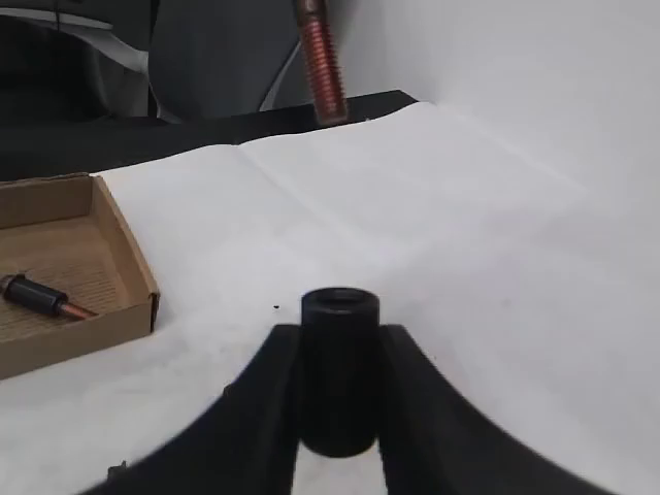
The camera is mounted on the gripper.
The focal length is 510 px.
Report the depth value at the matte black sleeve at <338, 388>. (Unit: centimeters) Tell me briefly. Roughly 10.7 cm.
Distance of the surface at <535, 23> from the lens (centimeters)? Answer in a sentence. It's 68.6 cm away.
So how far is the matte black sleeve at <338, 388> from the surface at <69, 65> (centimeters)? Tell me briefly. Approximately 217.6 cm.
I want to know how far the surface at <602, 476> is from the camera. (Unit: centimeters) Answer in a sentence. Its depth is about 35.1 cm.
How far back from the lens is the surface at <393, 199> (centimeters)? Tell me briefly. Close to 58.6 cm.
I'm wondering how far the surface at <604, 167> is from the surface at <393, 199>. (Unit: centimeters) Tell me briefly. Around 30.6 cm.
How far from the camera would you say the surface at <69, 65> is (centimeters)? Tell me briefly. Maybe 193.9 cm.
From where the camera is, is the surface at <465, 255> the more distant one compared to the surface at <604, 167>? no
